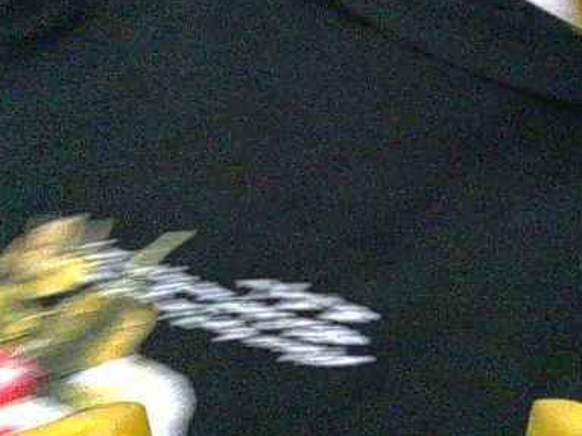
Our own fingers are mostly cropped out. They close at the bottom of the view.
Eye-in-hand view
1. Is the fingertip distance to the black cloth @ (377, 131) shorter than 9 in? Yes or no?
Yes.
